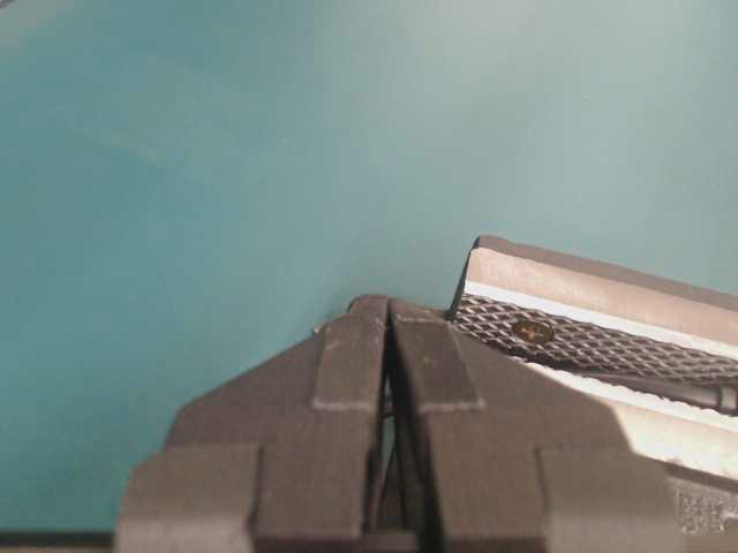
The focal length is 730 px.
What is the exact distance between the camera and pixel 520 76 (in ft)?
1.12

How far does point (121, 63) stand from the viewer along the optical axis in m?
0.32

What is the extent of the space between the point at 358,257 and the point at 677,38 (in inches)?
8.91

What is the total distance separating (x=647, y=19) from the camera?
381 millimetres

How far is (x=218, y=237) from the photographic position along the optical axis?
10.49 inches

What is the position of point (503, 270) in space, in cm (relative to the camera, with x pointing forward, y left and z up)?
(19.9, -4.0, 0.1)

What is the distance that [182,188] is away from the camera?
280 mm

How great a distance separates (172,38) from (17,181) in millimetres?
103

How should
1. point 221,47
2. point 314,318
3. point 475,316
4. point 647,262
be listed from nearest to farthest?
point 475,316 → point 314,318 → point 647,262 → point 221,47

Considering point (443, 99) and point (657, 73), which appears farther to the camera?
point (657, 73)

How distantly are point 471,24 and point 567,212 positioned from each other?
123mm

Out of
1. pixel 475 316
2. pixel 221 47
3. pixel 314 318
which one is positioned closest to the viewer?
pixel 475 316

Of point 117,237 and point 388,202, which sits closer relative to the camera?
point 117,237

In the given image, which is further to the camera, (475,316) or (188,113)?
(188,113)

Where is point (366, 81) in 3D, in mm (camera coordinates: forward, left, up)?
(328, -4, 85)

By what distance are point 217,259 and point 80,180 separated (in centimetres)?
6.5

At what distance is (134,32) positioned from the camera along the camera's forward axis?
33.2 cm

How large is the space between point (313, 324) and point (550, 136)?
0.473ft

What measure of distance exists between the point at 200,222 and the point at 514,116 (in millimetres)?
148

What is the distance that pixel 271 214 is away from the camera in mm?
275

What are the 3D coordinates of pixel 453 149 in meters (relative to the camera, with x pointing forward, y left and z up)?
(0.307, -0.041, 0.052)

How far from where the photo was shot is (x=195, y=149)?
0.959 ft

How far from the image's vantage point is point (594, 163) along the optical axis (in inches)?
12.28
